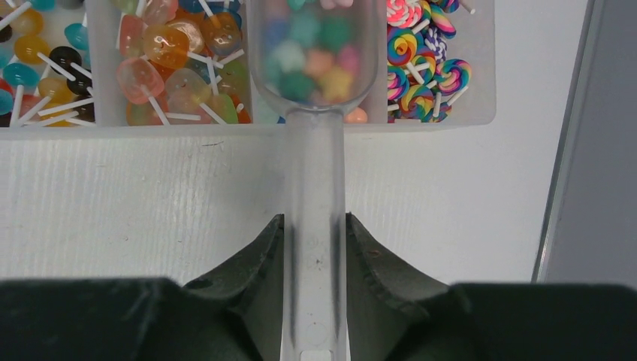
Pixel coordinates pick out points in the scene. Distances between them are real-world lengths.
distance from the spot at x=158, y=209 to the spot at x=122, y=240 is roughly 3 centimeters
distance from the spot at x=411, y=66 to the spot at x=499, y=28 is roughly 12 centimeters
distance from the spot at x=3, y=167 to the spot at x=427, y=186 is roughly 27 centimeters
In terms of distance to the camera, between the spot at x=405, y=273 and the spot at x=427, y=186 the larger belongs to the spot at x=427, y=186.
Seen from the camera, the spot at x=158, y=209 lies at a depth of 21 centimeters.
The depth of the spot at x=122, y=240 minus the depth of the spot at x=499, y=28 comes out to -6 centimeters.
